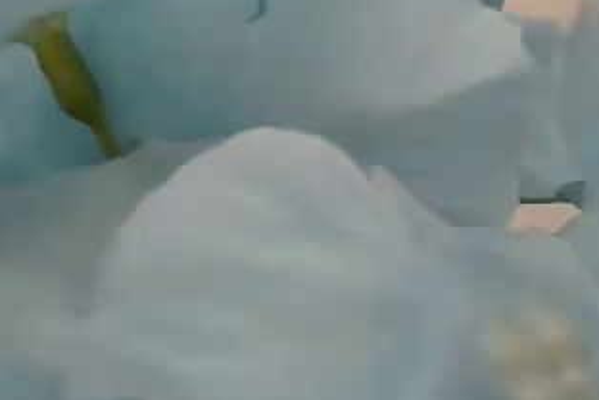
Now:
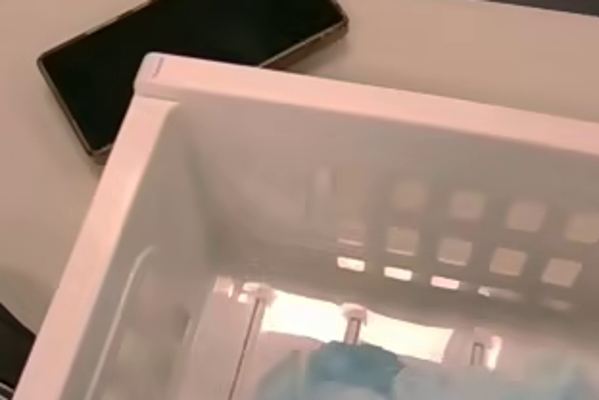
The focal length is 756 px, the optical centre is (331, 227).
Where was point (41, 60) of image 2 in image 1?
out of view
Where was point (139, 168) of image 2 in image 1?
out of view
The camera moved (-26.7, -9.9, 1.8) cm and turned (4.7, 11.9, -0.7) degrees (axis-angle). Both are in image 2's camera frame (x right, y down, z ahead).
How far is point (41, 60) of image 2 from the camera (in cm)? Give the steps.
Same point in image 1: out of view, so can't triangulate
Depth by eye ≈ 43.8 cm
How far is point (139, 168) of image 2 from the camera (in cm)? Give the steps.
Same point in image 1: out of view, so can't triangulate
Depth by eye ≈ 29.2 cm
